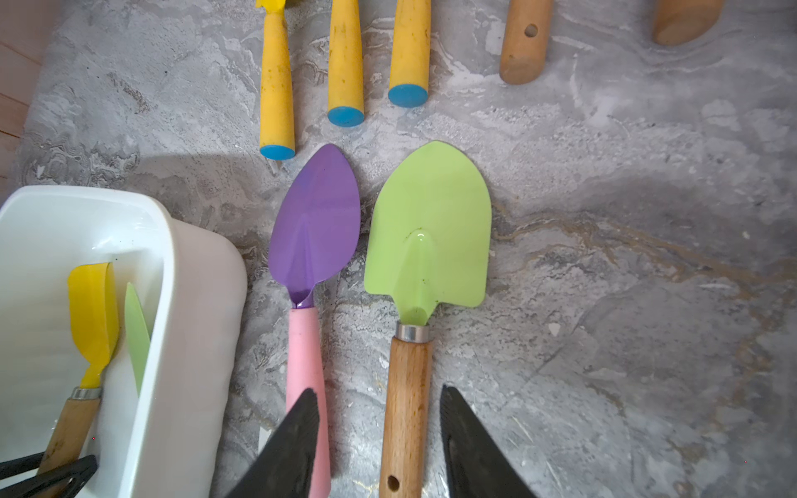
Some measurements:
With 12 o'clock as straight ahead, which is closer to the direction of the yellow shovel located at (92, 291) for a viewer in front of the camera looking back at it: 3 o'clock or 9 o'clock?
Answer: 3 o'clock
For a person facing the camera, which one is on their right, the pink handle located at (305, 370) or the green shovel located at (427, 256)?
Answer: the pink handle
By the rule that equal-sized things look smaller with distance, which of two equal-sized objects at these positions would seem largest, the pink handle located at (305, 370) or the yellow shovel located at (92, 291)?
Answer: the pink handle
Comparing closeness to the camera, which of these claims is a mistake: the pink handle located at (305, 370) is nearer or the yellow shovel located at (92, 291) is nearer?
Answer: the yellow shovel is nearer
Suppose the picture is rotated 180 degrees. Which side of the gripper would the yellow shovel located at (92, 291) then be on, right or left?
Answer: right
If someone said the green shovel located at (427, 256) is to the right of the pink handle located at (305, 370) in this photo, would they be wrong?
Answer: no
